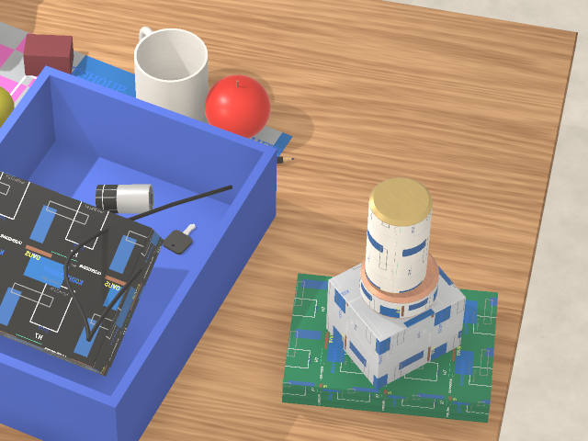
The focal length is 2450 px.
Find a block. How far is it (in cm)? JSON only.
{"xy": [48, 53], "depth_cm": 300.4}
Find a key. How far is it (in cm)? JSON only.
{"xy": [179, 240], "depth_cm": 285.9}
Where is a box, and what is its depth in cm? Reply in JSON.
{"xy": [389, 336], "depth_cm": 262.9}
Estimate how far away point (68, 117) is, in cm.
291.2
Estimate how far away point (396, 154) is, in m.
2.958
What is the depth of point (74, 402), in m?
2.597
